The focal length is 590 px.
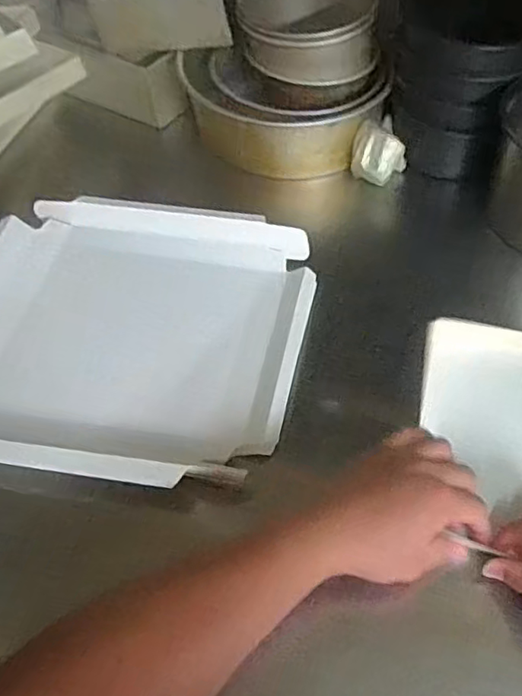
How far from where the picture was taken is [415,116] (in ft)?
2.365

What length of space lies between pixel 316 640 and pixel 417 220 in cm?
54.0

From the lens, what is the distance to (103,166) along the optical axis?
880 mm

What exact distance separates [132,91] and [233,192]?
163 millimetres

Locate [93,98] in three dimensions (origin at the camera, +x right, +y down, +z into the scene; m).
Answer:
(-0.192, -0.302, 0.824)

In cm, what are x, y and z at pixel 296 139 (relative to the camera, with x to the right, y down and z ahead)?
(5.3, -24.4, 74.2)

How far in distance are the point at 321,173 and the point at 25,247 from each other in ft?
1.150

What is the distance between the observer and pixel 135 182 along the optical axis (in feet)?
2.926

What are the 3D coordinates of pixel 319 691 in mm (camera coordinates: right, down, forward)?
(44, 252, 405)

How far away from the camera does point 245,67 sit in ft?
2.645

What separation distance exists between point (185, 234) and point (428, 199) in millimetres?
306

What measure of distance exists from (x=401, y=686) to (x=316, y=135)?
0.601 m

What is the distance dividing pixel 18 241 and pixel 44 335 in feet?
0.356

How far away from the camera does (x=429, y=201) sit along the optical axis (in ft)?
2.461

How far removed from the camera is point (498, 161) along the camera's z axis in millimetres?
672

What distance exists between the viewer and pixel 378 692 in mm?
401

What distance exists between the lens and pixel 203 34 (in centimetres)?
82.5

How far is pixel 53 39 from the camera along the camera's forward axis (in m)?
0.865
